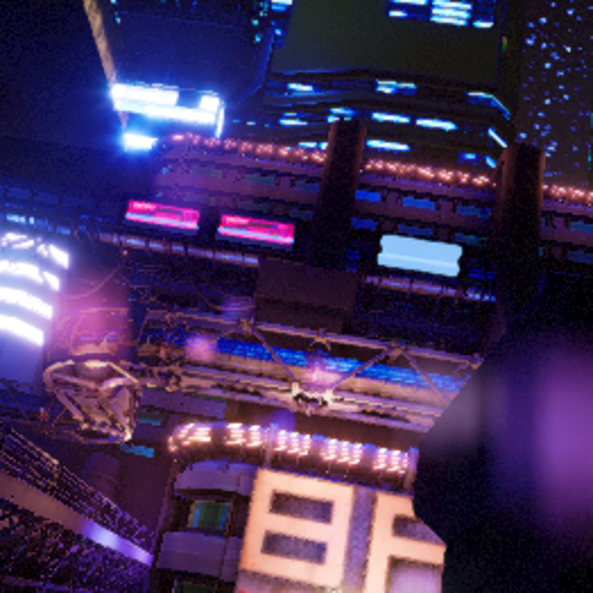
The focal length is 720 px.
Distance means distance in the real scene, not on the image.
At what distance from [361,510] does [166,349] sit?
856cm

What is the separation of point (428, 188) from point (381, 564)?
163 ft

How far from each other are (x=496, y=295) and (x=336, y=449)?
3492 centimetres

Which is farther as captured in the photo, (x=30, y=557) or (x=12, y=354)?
(x=12, y=354)

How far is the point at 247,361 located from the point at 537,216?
43117 mm

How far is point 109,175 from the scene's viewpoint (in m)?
73.5

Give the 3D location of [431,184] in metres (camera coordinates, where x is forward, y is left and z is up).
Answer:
(69.01, -12.25, 10.02)

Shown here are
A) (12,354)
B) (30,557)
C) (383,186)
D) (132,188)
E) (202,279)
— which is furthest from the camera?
(132,188)

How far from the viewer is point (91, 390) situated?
1109 inches

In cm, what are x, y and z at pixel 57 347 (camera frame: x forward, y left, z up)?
(2600, 879, -194)

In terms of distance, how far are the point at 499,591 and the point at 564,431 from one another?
1592 mm

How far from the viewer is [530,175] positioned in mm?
61588

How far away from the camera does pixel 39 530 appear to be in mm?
26173

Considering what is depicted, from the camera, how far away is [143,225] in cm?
5941

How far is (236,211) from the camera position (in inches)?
2347

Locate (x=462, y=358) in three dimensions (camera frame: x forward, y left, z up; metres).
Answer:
(23.59, -5.30, -2.10)

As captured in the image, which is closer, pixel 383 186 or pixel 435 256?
pixel 435 256

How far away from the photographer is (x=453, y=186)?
226 feet

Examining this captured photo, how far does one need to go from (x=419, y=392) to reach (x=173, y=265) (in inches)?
1614

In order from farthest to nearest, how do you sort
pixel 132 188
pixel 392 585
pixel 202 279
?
pixel 132 188, pixel 202 279, pixel 392 585

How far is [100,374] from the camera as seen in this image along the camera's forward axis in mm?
27678

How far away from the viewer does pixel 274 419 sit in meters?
30.0
